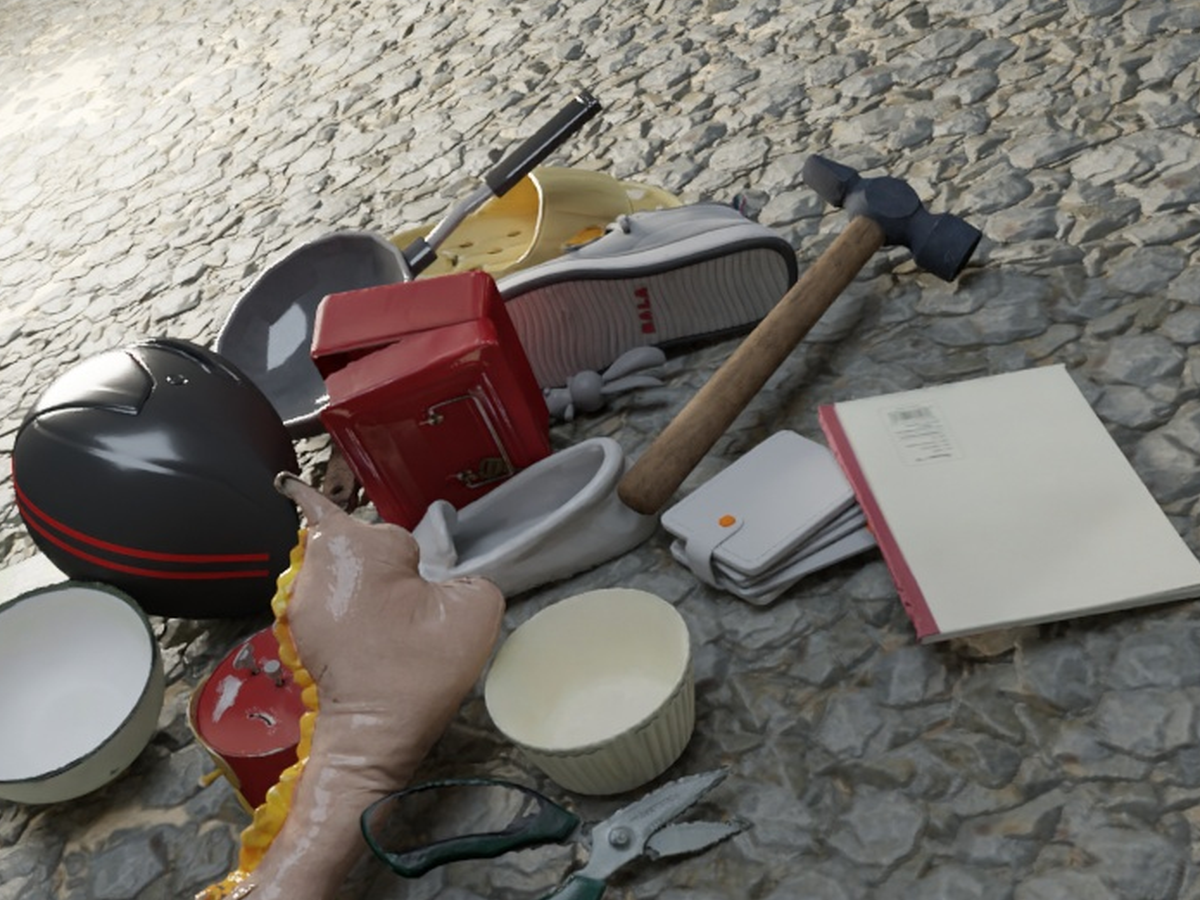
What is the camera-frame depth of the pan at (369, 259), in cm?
117.8
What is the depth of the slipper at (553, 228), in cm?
123.9
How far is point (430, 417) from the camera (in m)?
0.992
